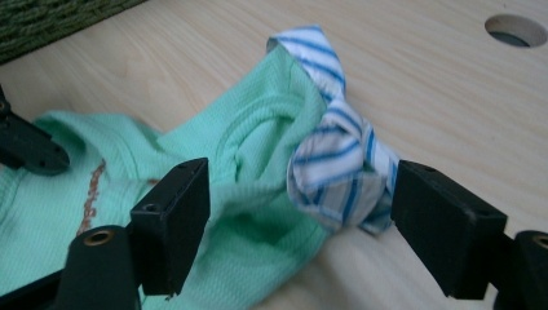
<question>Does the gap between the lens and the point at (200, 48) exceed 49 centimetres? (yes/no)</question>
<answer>No</answer>
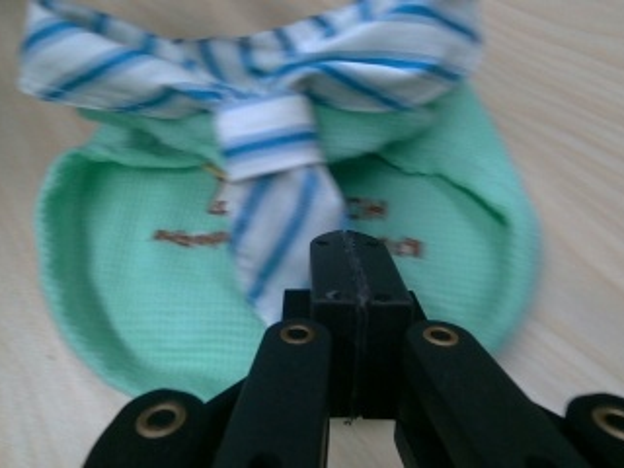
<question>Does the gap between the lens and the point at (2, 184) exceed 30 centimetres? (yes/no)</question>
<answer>No</answer>
